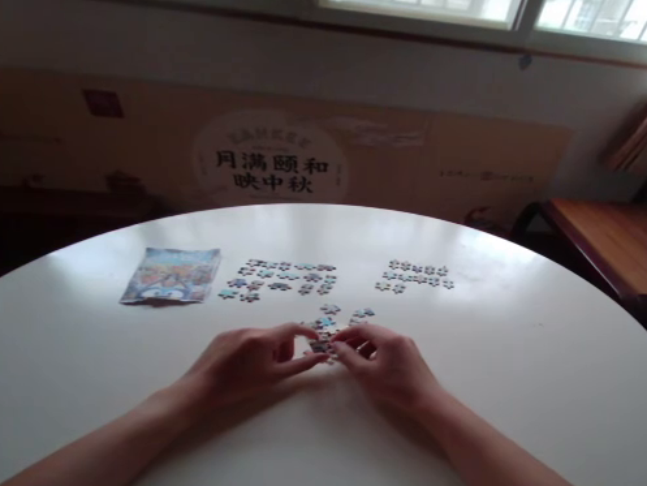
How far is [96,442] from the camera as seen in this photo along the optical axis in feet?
0.925

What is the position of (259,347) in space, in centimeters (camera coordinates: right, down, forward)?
(-5.4, 11.9, 35.4)

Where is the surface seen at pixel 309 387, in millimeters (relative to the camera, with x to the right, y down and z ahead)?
(-14, 183, 377)

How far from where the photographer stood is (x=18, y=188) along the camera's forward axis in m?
1.722

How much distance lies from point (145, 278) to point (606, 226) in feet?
4.445

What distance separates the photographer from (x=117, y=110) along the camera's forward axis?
1.561 meters

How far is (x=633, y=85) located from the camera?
139.0cm

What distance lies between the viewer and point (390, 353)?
345 millimetres

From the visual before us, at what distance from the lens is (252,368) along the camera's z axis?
34.5cm

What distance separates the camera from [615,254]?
1089 mm

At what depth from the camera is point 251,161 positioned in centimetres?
162.0

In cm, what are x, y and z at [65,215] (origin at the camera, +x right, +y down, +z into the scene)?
(-95.6, -11.0, 180.9)

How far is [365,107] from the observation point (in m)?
1.492
